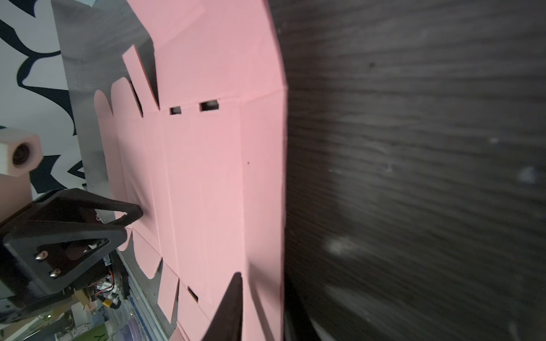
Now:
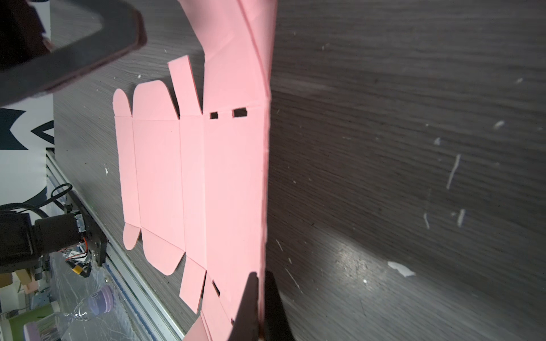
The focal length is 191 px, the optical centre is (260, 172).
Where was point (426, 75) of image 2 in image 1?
[479, 34]
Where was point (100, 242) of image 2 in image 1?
[121, 276]
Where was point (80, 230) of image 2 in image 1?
[106, 264]
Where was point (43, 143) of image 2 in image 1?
[78, 180]
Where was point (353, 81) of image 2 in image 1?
[332, 75]
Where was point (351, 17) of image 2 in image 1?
out of view
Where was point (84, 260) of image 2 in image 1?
[113, 292]
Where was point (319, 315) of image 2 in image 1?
out of view
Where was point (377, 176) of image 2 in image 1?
[396, 237]
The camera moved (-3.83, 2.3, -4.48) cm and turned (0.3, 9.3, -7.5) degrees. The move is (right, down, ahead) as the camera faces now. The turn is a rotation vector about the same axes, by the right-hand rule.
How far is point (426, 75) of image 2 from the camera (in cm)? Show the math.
Same point in image 1: (479, 34)
Lens distortion: small, but non-square pixels can throw off triangulation
Depth ≈ 9.8 cm
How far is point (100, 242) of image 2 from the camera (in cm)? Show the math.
Same point in image 1: (121, 276)
Lens distortion: small, but non-square pixels can throw off triangulation
Depth ≈ 34.5 cm
